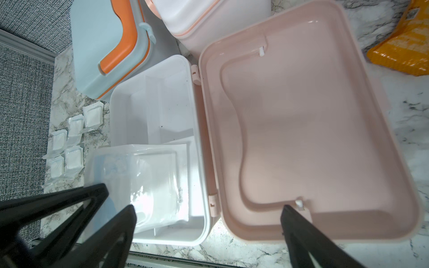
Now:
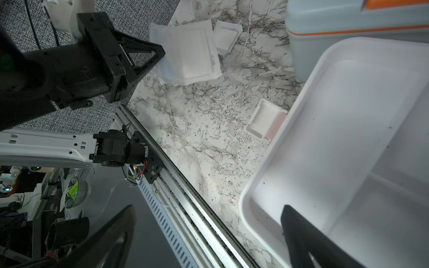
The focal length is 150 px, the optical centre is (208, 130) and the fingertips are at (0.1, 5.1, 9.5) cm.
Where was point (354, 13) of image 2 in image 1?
[104, 78]
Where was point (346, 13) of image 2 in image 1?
[101, 79]
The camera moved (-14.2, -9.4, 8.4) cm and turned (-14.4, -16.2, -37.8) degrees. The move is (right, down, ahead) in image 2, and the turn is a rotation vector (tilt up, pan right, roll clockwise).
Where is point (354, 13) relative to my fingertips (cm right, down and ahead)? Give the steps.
Match in image 1: (104, 78)
Lens distortion: small
Without the rotation = (104, 78) rotated by (14.4, 16.2, 37.8) degrees = (209, -4)
Shift in x = 209 - 354 = -145 px
Pixels from centre = 209 - 208 = 1 px
Depth = (focal length × move right - pixels from centre × move ahead) / shift = (150 × (-14.2) - 1 × 8.4) / (-145) = (-2130 - 8.4) / (-145) = -2138.4 / (-145) = 14.7 cm
Right of the camera ≈ 14.3 cm
Down from the camera ≈ -10.6 cm
From the fingertips = (right, down, depth) - fingertips = (14.3, -10.6, 14.7) - (0.1, 5.1, 9.5) = (14.2, -15.7, 5.2) cm
Between the fingers? no
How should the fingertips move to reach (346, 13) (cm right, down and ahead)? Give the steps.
Match in image 1: (101, 79)
Lens distortion: small
Without the rotation = (101, 79) rotated by (14.4, 16.2, 37.8) degrees = (206, -4)
Shift in x = 206 - 346 = -140 px
Pixels from centre = 206 - 208 = -2 px
Depth = (focal length × move right - pixels from centre × move ahead) / shift = (150 × (-14.2) - (-2) × 8.4) / (-140) = (-2130 - (-16.8)) / (-140) = -2113.2 / (-140) = 15.1 cm
Right of the camera ≈ 14.0 cm
Down from the camera ≈ -11.0 cm
From the fingertips = (right, down, depth) - fingertips = (14.0, -11.0, 15.1) - (0.1, 5.1, 9.5) = (13.9, -16.1, 5.6) cm
Between the fingers? no
